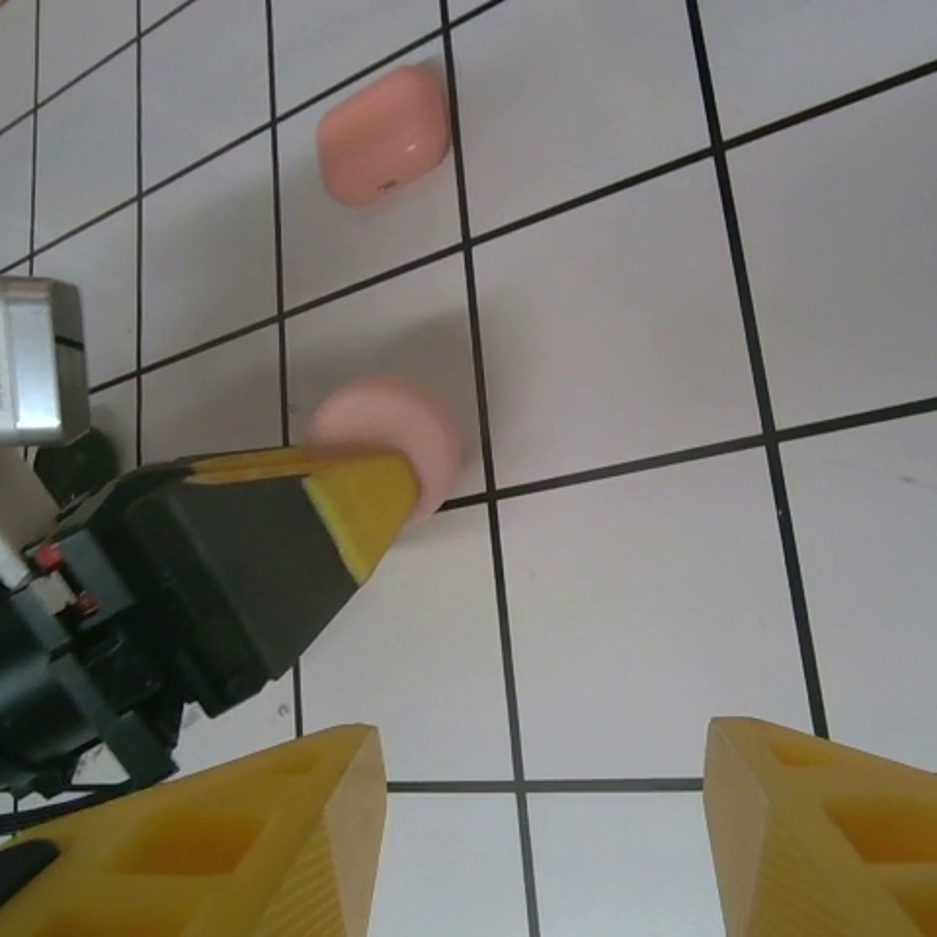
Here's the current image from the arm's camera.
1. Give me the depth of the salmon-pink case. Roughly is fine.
12 in
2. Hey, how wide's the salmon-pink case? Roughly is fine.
2 in
